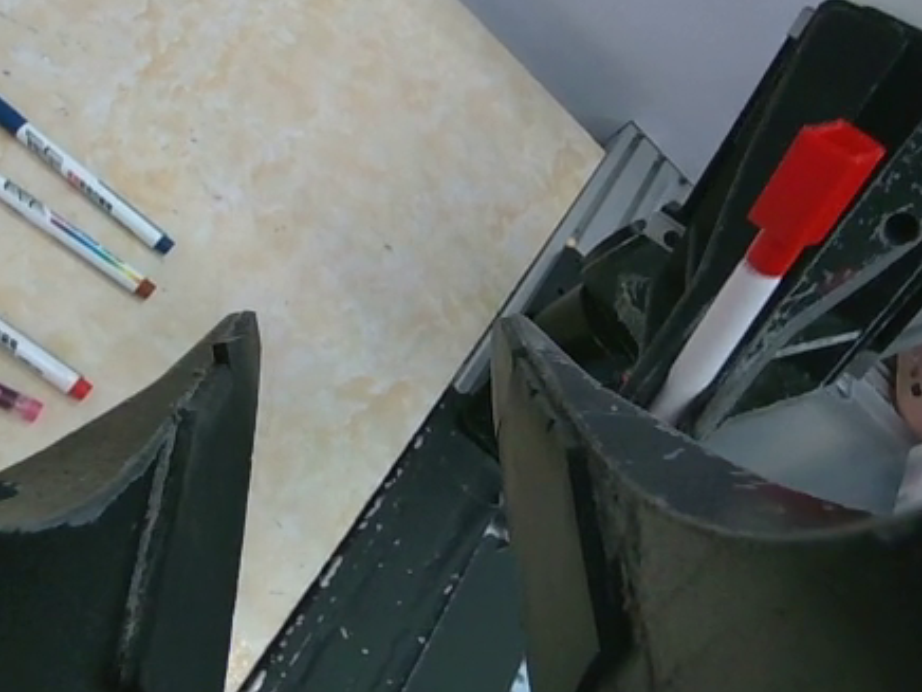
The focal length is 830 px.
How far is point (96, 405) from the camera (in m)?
0.388
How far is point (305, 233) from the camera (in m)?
0.509
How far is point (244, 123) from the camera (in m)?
0.527
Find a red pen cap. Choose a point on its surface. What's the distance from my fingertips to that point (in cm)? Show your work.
Where the fingertips would meet: pixel (379, 336), depth ~ 14.9 cm
Red pen cap: pixel (832, 159), depth ~ 15.6 cm
Ahead = object depth - fingertip depth = 15.6 - 14.9 = 0.7 cm
Right of the fingertips ~ 8.6 cm
Down from the fingertips ~ -3.3 cm
Straight-line distance = sqrt(ahead**2 + right**2 + down**2) = sqrt(0.7**2 + 8.6**2 + (-3.3)**2) = 9.2 cm
